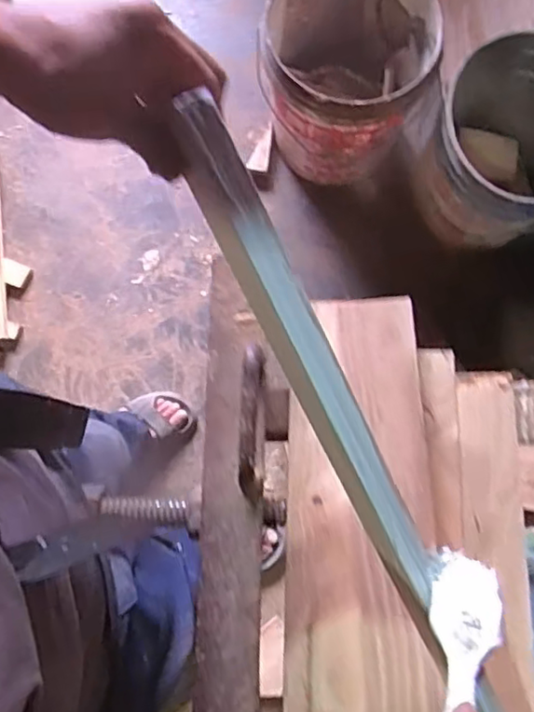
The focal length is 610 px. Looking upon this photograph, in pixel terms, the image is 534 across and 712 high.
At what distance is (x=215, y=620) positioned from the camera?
0.523 meters

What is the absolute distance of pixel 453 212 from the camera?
1.136 m

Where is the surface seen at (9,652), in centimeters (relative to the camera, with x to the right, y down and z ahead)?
(-9.7, 11.1, 24.6)

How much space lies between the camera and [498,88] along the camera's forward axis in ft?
3.642

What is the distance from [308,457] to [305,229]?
888mm

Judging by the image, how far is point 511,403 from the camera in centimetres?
59.3

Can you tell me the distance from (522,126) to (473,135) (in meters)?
0.097

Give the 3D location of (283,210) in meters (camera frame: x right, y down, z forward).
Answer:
(0.039, -0.336, 1.394)

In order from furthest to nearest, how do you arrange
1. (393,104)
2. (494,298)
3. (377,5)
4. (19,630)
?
(494,298), (377,5), (393,104), (19,630)

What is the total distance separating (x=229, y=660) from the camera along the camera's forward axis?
52.2 cm

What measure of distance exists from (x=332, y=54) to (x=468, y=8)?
29.1cm

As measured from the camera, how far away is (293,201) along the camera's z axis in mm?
1388

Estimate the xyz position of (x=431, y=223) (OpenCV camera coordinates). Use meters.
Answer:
(0.349, -0.283, 1.276)

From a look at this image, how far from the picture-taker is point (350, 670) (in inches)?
21.84

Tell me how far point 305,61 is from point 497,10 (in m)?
0.398

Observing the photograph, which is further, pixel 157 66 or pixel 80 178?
pixel 80 178

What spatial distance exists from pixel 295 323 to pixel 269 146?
3.555ft

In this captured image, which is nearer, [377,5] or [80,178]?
[377,5]

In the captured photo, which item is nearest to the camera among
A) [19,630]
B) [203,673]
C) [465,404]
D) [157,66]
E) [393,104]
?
[19,630]

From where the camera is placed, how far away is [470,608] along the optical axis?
408 mm

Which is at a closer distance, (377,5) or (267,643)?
(377,5)

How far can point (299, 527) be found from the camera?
1.939 ft

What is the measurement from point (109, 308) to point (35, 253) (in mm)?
204
